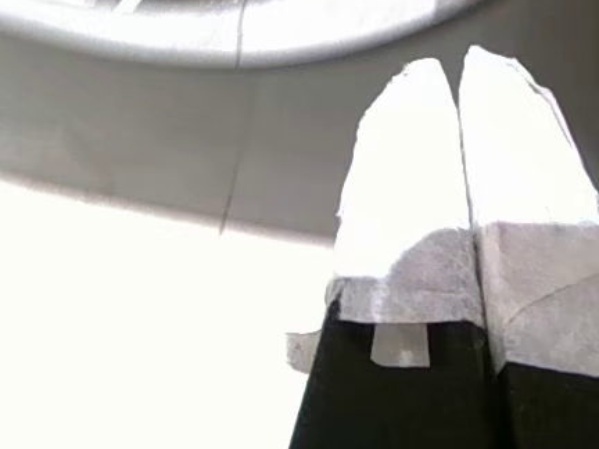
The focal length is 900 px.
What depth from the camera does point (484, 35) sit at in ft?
1.555

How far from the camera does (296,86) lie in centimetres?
56.6

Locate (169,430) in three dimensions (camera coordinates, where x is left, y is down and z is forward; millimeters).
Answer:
(104, 167, 773)

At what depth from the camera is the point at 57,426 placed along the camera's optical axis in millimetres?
790

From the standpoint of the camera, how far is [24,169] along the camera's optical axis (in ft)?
2.695

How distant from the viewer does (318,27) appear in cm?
49.6

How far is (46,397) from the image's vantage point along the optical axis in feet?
2.629

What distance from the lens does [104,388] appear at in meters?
0.796

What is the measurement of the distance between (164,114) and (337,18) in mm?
201

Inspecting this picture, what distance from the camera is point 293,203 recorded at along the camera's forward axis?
0.728m

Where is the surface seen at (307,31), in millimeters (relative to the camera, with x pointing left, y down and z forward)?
(-5, -110, 501)

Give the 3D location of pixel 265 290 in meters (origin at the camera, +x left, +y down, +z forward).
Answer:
(0.028, 0.056, 0.807)

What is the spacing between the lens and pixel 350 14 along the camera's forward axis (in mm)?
481
